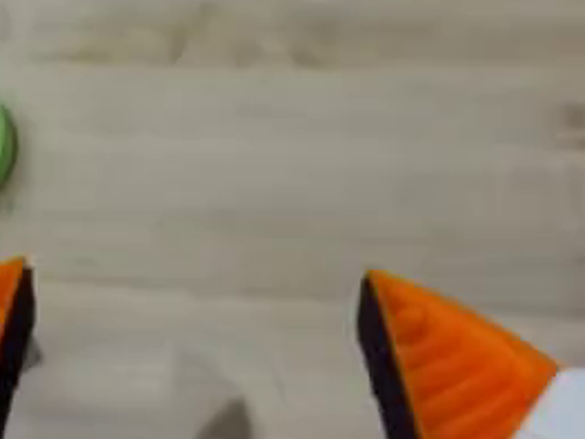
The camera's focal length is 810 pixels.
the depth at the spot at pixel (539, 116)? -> Roughly 44.8 cm from the viewpoint.
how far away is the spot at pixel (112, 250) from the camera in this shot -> 42.1 cm or so.
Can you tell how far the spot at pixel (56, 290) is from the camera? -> I'd say 41.3 cm.
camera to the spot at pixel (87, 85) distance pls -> Depth: 46.0 cm.
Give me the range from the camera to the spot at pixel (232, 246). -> It's 42.1 cm away.
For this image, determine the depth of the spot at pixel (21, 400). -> That's 39.1 cm.
